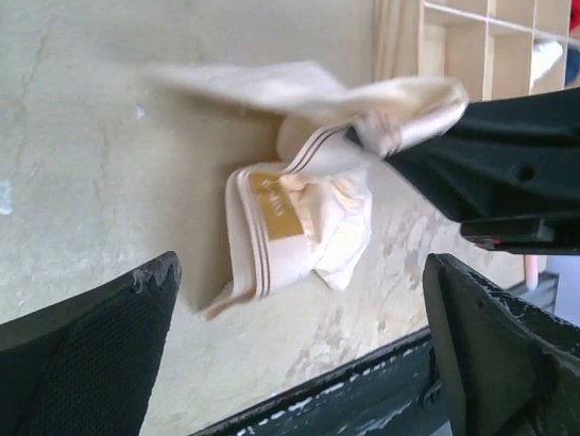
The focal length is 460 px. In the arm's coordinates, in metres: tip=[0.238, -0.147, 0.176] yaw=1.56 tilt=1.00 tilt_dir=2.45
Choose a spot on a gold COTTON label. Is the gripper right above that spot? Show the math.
Gold COTTON label: pixel (279, 215)
Going straight down, the gripper lands at: (118, 203)
Error right in the picture ≈ 0.075 m
Error up in the picture ≈ -0.009 m
Picture right, in the arm's axes = (cos(yaw), sin(yaw)) = (cos(1.56), sin(1.56)) = (0.011, 1.000)
Picture up, in the arm's axes = (-sin(yaw), cos(yaw)) = (-1.000, 0.011)
Move = error right × picture right + error up × picture up = 0.075 × (0.011, 1.000) + (-0.009) × (-1.000, 0.011) = (0.010, 0.075) m
Goal = tip + move = (0.238, -0.147) + (0.010, 0.075) = (0.248, -0.072) m
Distance to move = √(0.010² + 0.075²) = 0.076 m
Lined up (within 0.02 m)? 0.076 ≥ 0.02, so no
